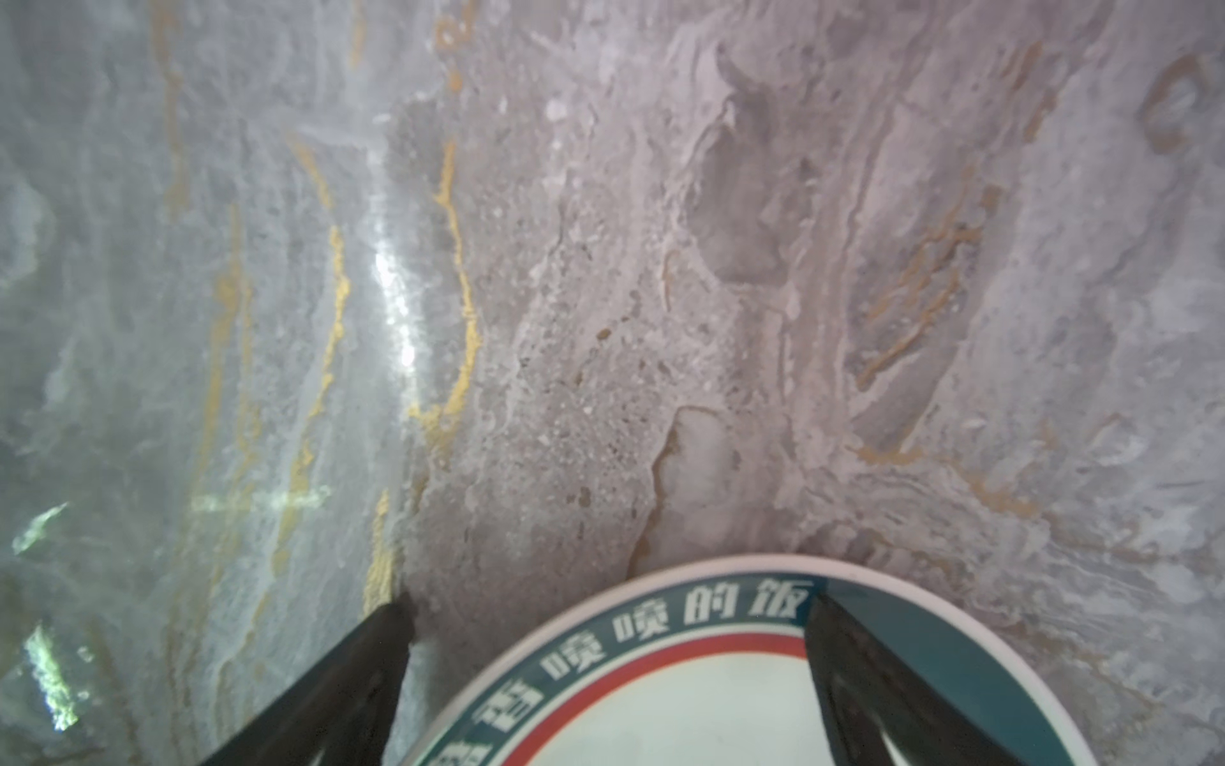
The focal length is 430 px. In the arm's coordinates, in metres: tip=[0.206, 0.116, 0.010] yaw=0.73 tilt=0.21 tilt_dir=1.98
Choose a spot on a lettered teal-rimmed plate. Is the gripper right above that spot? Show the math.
Lettered teal-rimmed plate: at (665, 674)
Going straight down, the gripper lands at: (603, 621)
Offset right in the image ≈ 0.014 m
Offset up in the image ≈ -0.014 m
Image right, in the arm's axes = (cos(yaw), sin(yaw)) = (cos(0.73), sin(0.73)) = (0.745, 0.667)
Image up, in the arm's axes = (-sin(yaw), cos(yaw)) = (-0.667, 0.745)
Move = offset right × image right + offset up × image up = 0.014 × (0.745, 0.667) + (-0.014) × (-0.667, 0.745) = (0.020, -0.001) m
Target = tip + move = (0.206, 0.116) + (0.020, -0.001) = (0.226, 0.115) m
Distance to move = √(0.020² + (-0.001)²) = 0.02002 m
Lined up (within 0.02 m)? 0.02002 ≥ 0.02, so no
